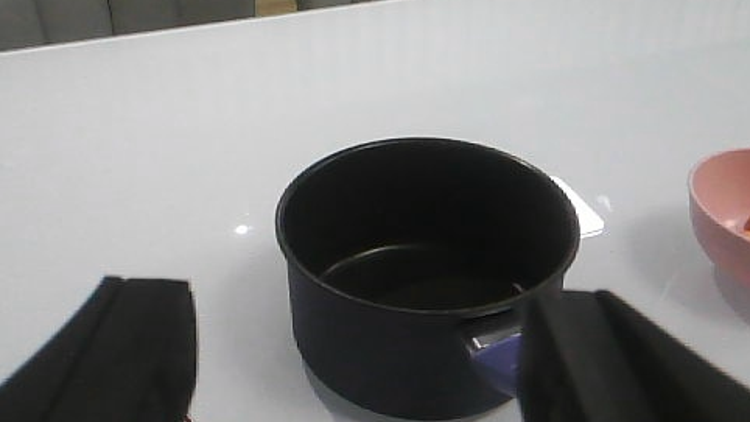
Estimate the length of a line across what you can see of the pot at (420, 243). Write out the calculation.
Real span: about 17.6 cm
Edge pixels: (356, 402), (462, 141)
Apparent span = sqrt((462 - 356)^2 + (402 - 141)^2) = 282 px
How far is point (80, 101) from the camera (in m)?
0.733
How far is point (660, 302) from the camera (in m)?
0.480
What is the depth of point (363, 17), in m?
0.917
